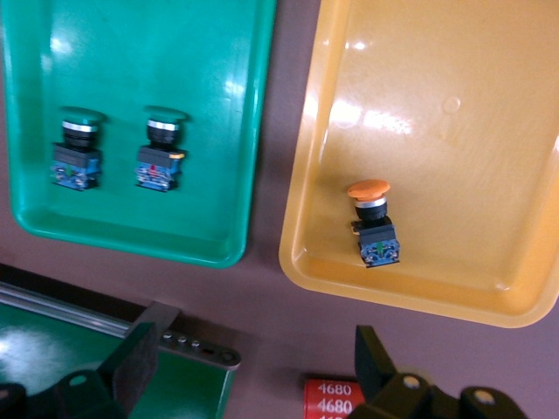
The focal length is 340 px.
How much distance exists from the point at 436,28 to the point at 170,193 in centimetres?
29.7

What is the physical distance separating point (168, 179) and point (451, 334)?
0.336 m

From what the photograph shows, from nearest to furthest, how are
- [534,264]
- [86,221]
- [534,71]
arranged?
[534,71]
[534,264]
[86,221]

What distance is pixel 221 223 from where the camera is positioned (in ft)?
1.175

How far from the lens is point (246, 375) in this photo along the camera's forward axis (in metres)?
0.398

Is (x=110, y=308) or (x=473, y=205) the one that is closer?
(x=473, y=205)

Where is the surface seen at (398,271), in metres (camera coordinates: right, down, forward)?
(0.122, 0.063, 0.353)

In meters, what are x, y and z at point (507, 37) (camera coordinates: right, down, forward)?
(0.195, -0.151, 0.290)

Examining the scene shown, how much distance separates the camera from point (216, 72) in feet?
1.059

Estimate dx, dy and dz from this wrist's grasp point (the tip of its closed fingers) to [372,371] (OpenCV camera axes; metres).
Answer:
(0.043, -0.003, -0.045)

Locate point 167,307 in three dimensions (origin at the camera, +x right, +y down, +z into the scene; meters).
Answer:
(-0.130, 0.110, 0.383)

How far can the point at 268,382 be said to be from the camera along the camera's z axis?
15.65 inches

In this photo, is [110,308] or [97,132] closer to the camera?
[97,132]

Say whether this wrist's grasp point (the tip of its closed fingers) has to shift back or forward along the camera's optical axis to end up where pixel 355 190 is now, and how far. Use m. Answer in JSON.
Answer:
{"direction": "forward", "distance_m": 0.148}

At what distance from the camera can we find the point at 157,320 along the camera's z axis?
357 millimetres

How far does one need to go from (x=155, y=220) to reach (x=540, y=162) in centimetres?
38.5

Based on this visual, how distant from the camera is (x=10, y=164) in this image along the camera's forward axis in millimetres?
344

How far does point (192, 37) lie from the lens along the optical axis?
12.50 inches

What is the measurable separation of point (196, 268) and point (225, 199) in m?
0.087

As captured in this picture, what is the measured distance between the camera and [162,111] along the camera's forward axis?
0.336 metres

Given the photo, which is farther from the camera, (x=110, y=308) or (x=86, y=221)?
(x=110, y=308)

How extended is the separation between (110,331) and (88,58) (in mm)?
270

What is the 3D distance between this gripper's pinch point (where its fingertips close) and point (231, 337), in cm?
24.6

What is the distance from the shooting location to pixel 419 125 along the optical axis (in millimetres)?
315

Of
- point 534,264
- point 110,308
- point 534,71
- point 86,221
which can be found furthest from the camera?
point 110,308

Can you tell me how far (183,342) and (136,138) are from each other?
212 mm

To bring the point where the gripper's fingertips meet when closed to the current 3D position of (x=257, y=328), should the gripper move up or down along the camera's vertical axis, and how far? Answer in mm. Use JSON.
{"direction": "down", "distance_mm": 74}
